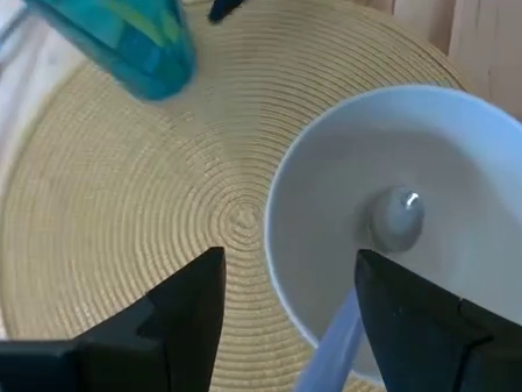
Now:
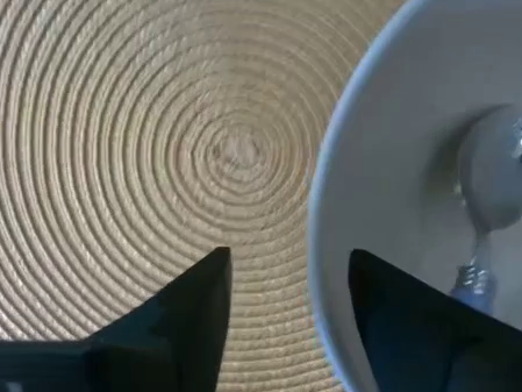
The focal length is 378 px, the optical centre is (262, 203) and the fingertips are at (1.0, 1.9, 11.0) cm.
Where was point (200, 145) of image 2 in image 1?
[222, 215]
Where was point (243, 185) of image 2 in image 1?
[248, 238]
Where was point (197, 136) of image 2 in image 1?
[221, 210]
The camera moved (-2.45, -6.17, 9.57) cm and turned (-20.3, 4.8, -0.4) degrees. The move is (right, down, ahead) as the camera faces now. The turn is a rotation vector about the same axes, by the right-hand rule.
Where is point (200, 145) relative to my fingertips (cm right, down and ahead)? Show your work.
Same point in image 1: (222, 215)
Lens distortion: small
Without the rotation = (222, 215) rotated by (20.3, -4.8, 0.4) degrees = (187, 75)
Disparity in y = 75 - 145 = -70 px
Pixels from centre = 75 - 203 = -128 px
Depth = (focal length · move down - pixels from centre · move ahead) / disparity = (378 · (-6.17) - (-128) · 9.57) / (-70) = (-2332.26 - (-1224.96)) / (-70) = -1107.3 / (-70) = 15.8 cm
Right of the camera = (x - centre x) · depth / focal length = (200 - 262) · 15.8 / 378 = -2.6 cm
Down from the camera = (y - centre y) · depth / focal length = (145 - 203) · 15.8 / 378 = -2.4 cm
From the fingertips = (right, down, depth) - fingertips = (-2.6, -2.4, 15.8) - (1.0, 1.9, 11.0) = (-3.6, -4.3, 4.8) cm
Would closing now pinch that exact spot? no
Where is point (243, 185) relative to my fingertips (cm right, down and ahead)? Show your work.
Same point in image 1: (248, 238)
Lens distortion: small
Without the rotation = (248, 238) rotated by (20.3, -4.8, 0.4) degrees = (215, 101)
Disparity in y = 101 - 185 = -84 px
Pixels from centre = 101 - 203 = -102 px
Depth = (focal length · move down - pixels from centre · move ahead) / disparity = (378 · (-6.17) - (-102) · 9.57) / (-84) = (-2332.26 - (-976.14)) / (-84) = -1356.12 / (-84) = 16.1 cm
Right of the camera = (x - centre x) · depth / focal length = (243 - 262) · 16.1 / 378 = -0.8 cm
Down from the camera = (y - centre y) · depth / focal length = (185 - 203) · 16.1 / 378 = -0.8 cm
From the fingertips = (right, down, depth) - fingertips = (-0.8, -0.8, 16.1) - (1.0, 1.9, 11.0) = (-1.8, -2.7, 5.1) cm
Would closing now pinch that exact spot? no
